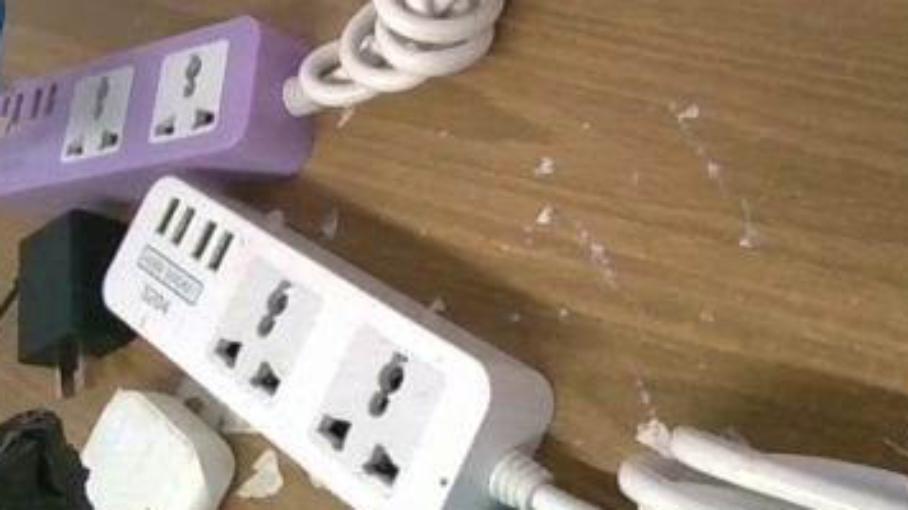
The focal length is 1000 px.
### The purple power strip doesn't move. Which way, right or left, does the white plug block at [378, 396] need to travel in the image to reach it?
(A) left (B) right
A

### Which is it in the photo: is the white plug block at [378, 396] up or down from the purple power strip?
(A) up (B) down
B

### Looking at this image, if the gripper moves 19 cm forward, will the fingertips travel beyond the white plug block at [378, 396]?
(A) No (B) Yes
B

